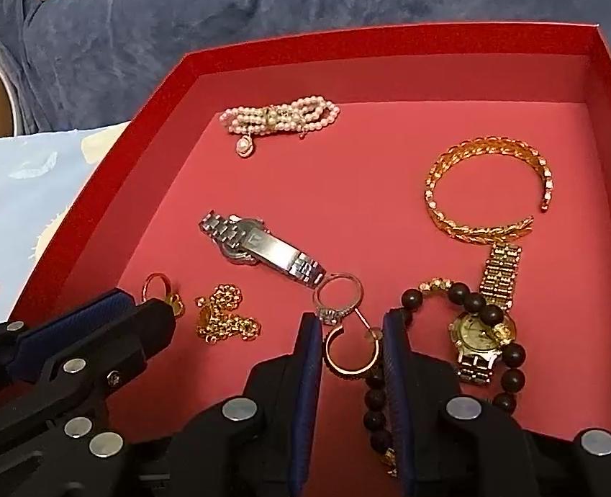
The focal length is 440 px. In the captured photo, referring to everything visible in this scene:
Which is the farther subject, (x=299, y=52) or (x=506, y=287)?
(x=299, y=52)

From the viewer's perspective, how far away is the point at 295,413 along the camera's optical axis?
0.086m

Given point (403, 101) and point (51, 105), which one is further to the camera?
point (51, 105)

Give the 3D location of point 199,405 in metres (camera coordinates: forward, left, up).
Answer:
(0.172, 0.044, -0.065)

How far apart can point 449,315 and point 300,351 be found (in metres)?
0.078

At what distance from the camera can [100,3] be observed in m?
0.734

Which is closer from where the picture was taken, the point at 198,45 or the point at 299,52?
the point at 299,52

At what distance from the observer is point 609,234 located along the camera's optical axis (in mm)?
152

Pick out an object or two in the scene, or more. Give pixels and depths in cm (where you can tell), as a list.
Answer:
- small gold ring (160, 289)
- gold watch (483, 329): 14.0 cm
- tray floor (494, 88): 21.0 cm
- bead bracelet (376, 401)

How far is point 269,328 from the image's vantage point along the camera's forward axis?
0.183 m

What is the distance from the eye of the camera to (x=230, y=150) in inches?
10.25

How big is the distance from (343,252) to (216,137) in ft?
0.422

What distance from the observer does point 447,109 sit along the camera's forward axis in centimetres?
22.3

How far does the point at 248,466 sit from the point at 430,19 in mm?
616

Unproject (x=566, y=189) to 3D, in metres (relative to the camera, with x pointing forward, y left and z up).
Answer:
(0.172, -0.116, 0.025)

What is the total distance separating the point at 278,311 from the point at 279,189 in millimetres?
70

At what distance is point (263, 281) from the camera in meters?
0.198

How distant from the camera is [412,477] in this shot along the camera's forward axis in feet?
0.228
